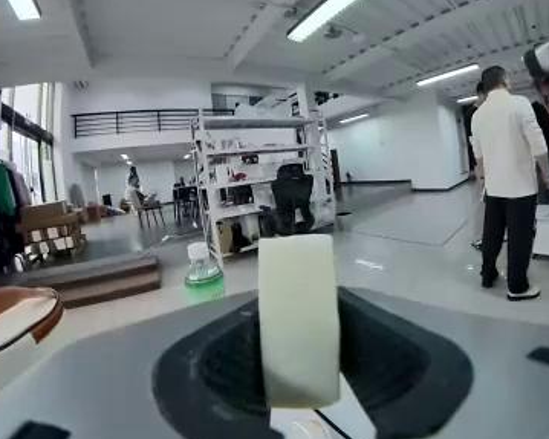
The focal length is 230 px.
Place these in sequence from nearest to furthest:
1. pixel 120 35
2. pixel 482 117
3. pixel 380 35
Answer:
pixel 482 117 → pixel 120 35 → pixel 380 35

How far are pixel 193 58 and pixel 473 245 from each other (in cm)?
440.7

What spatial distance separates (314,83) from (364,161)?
2.840 metres

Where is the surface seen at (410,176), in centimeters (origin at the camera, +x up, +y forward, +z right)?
(103.6, 533.1, 354.5)

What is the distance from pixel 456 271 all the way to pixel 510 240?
30.11 inches

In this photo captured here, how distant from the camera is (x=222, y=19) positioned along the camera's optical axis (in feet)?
6.509

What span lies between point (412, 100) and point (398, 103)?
352 mm

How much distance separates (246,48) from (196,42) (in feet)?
2.223

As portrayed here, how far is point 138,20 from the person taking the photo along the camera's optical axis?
1751mm

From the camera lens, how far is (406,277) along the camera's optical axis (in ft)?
6.499

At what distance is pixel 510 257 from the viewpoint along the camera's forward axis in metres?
1.148

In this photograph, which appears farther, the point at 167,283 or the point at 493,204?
the point at 167,283

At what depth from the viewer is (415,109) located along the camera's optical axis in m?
4.555

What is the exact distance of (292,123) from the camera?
3421 millimetres

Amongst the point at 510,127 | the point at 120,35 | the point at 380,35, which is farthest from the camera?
the point at 380,35

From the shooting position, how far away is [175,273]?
9.616 ft

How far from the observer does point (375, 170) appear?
5736 mm

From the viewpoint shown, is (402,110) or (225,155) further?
(402,110)

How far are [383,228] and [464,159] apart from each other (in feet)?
14.753

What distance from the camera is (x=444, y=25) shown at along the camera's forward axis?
1866mm

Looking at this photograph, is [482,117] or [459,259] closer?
[482,117]

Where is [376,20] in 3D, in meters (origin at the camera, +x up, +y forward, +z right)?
(2.505, 2.081, 1.268)

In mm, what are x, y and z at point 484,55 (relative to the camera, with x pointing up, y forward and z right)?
(2996, 2635, 3992)
